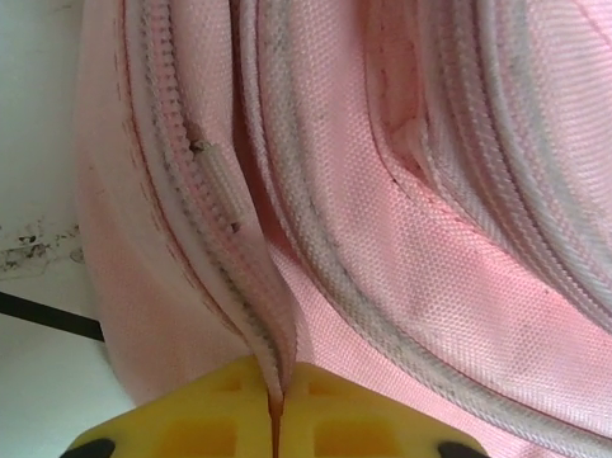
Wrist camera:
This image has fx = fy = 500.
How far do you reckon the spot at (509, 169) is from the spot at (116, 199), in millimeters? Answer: 68 mm
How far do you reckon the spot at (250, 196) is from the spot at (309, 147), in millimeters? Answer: 13 mm
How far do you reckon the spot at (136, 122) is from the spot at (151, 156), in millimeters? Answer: 6 mm
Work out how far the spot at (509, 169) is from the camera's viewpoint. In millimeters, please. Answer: 85 mm
